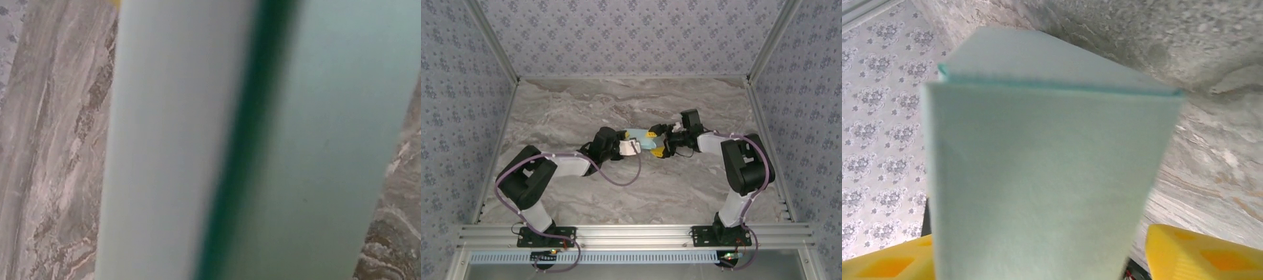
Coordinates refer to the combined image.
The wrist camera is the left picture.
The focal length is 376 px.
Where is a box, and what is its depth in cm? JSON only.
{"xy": [254, 195], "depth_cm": 5.0}
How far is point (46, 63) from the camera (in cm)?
36.6
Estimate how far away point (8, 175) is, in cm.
36.6
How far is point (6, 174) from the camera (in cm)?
37.1
